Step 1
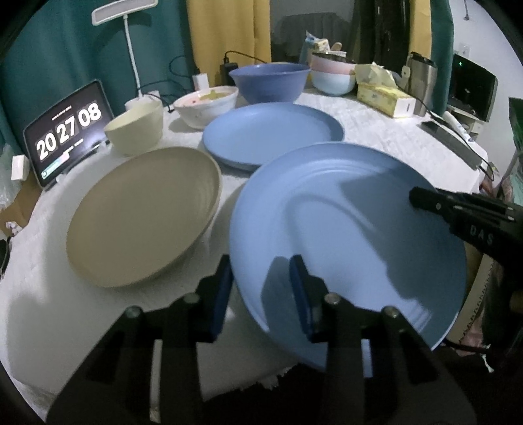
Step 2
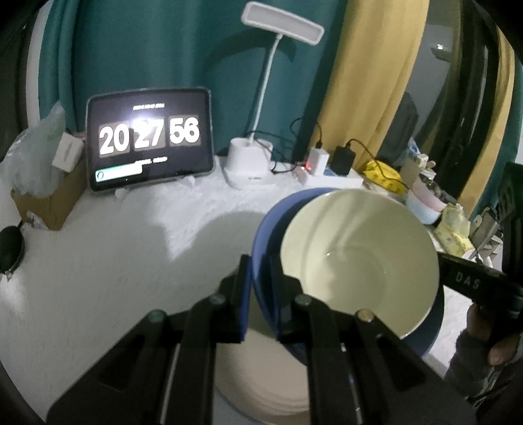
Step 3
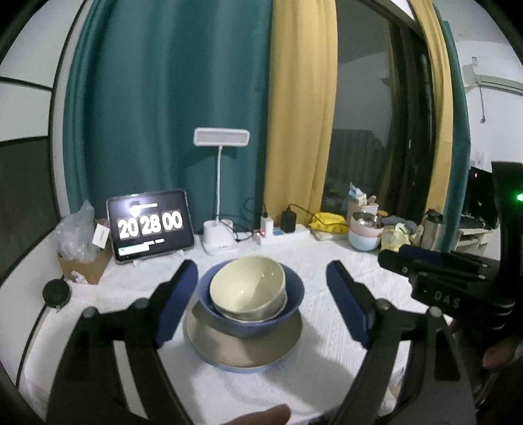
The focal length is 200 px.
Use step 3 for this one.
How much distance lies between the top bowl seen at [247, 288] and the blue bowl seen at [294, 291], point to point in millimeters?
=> 84
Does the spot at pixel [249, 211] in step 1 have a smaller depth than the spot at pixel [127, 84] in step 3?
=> yep
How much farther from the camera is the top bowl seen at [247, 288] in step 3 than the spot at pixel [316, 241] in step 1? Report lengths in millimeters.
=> 186
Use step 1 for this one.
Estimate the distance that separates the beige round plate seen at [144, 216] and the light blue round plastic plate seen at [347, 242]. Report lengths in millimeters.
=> 197
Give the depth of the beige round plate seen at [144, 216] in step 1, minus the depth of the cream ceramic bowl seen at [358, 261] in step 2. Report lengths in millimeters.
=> 32
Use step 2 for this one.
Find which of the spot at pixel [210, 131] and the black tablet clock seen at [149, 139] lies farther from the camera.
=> spot at pixel [210, 131]
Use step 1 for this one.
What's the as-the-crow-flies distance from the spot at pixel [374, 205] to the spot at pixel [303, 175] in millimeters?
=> 71
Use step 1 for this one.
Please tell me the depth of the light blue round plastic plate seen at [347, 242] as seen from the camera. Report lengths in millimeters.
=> 142
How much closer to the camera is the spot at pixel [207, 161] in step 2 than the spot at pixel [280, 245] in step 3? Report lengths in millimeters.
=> 265
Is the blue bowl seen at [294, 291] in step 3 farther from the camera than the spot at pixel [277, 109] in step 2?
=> nope
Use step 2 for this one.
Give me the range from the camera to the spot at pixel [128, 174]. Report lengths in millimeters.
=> 291
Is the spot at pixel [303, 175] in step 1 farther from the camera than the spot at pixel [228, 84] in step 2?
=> nope
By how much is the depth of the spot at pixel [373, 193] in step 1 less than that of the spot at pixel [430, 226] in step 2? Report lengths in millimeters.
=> 253
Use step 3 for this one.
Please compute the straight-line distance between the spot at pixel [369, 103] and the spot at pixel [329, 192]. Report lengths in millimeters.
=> 686
